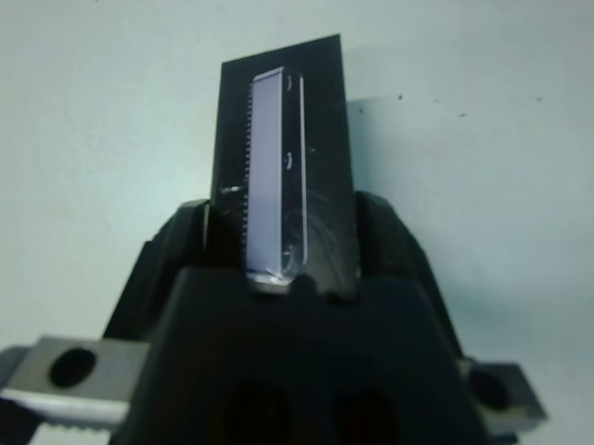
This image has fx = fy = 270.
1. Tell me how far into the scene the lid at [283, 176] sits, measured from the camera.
The camera is 10.0cm from the lid at [283, 176].
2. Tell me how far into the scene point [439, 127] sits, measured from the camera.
The camera is 14.5cm from point [439, 127].
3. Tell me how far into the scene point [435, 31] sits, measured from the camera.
The camera is 15.1cm from point [435, 31].
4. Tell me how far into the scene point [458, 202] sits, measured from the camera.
The camera is 13.9cm from point [458, 202].
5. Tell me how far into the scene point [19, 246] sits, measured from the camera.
The camera is 19.2cm from point [19, 246].
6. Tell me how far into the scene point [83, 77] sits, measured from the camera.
The camera is 19.7cm from point [83, 77].
